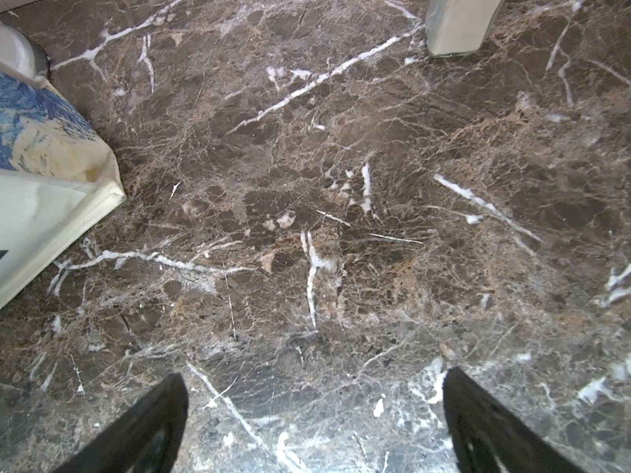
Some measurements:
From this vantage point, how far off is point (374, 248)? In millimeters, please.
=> Looks like 207 millimeters.
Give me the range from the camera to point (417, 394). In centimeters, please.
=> 18.5 centimeters from the camera.
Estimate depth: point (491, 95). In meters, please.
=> Depth: 0.216 meters.
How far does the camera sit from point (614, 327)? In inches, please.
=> 6.9 inches from the camera.
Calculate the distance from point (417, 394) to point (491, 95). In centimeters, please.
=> Straight line: 22.3 centimeters.
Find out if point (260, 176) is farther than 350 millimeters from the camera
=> Nope
